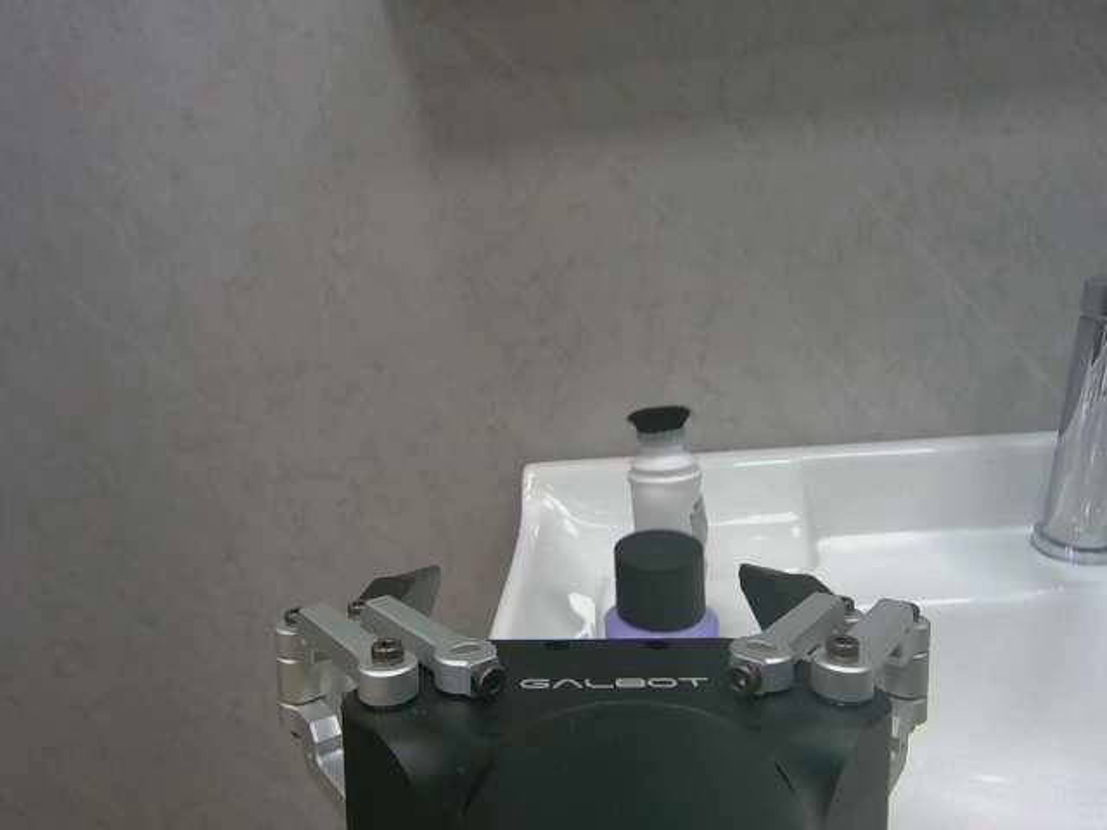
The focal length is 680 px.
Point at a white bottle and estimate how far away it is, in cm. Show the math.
Position in the image: (666, 497)
Edge pixels: (630, 481), (701, 474)
Size in the image = √((701 - 630)² + (481 - 474)²) = 71 px
Actual size ≈ 3.7 cm
Depth = focal length × actual size / size in the image = 680 × 3.7 / 71 = 35.4 cm
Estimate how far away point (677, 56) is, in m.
0.477
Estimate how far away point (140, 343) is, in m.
0.552
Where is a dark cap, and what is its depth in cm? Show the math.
Position in the image: (654, 419)
Edge pixels: (632, 422), (687, 417)
Size in the image = √((687 - 632)² + (422 - 417)²) = 55 px
Actual size ≈ 2.9 cm
Depth = focal length × actual size / size in the image = 680 × 2.9 / 55 = 35.9 cm
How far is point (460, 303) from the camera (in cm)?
53.0
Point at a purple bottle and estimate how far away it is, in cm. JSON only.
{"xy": [659, 562], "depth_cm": 24.9}
